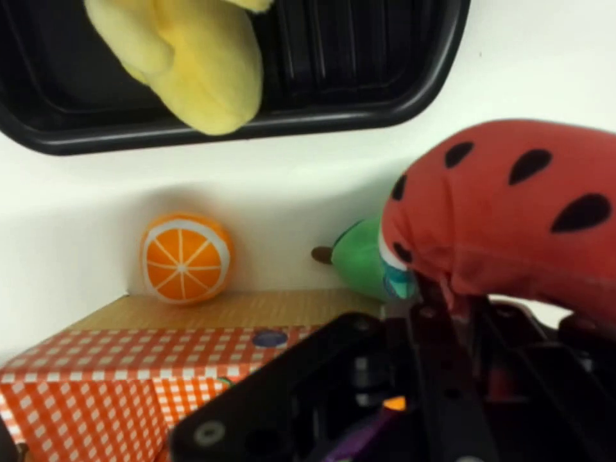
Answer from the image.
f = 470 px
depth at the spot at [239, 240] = 310 mm.
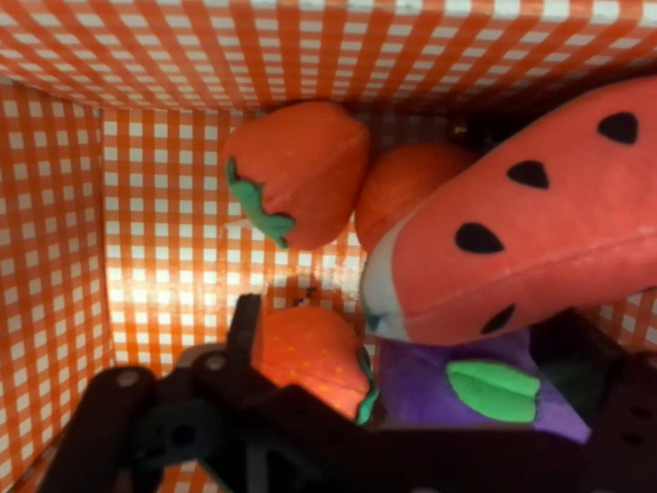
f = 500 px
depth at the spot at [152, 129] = 209 mm.
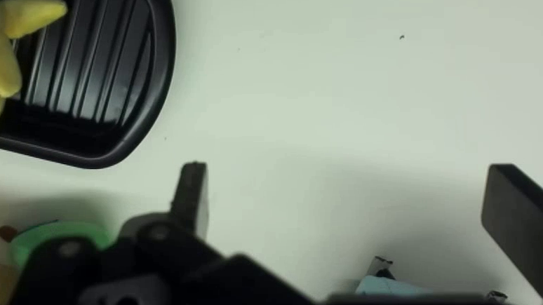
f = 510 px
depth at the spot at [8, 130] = 359 mm.
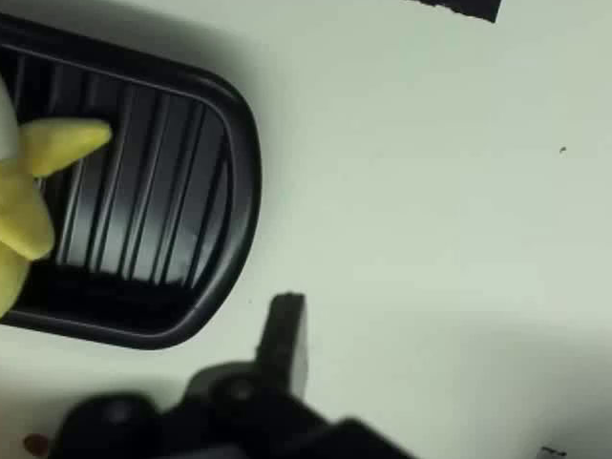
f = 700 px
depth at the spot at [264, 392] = 116 mm.
